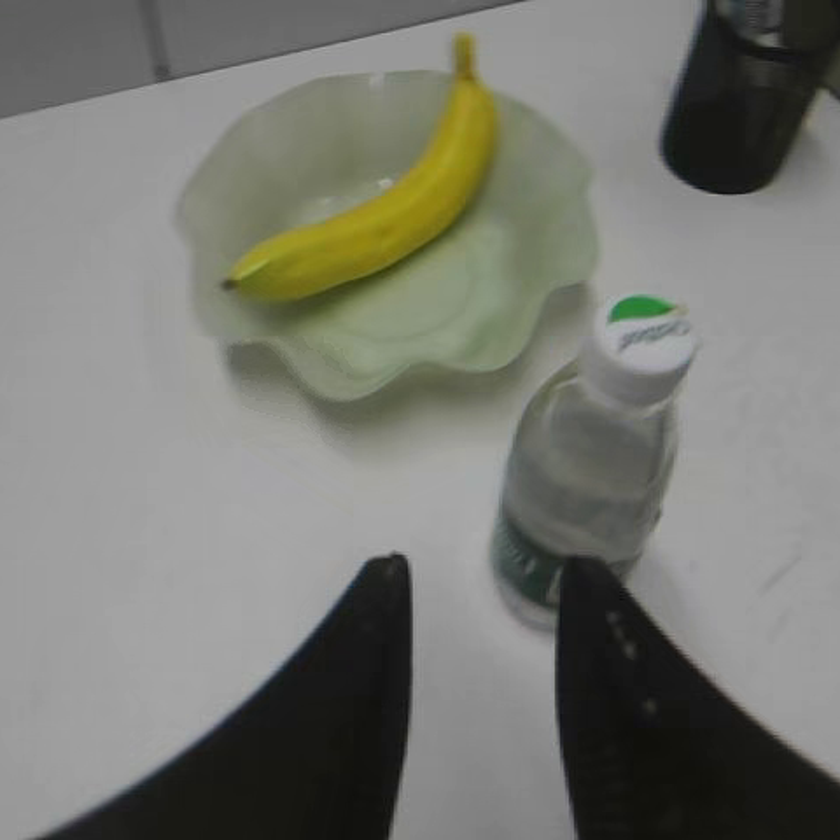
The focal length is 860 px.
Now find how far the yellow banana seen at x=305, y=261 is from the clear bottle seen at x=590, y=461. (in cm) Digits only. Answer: 21.3
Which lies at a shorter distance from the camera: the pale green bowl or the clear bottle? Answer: clear bottle
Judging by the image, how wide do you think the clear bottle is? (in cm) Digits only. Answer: 5.3
